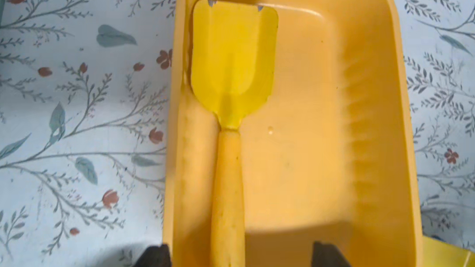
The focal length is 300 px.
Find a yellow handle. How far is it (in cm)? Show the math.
Location: (226, 205)
Edges: (211, 210), (244, 210)
Apparent span = 244 − 211 = 33 px
Actual span ≈ 2.3 cm
Distance = focal length × actual span / apparent span = 300 × 2.3 / 33 = 20.9 cm
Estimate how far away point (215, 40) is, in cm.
23.8
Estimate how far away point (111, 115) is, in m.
0.231
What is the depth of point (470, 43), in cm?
31.1
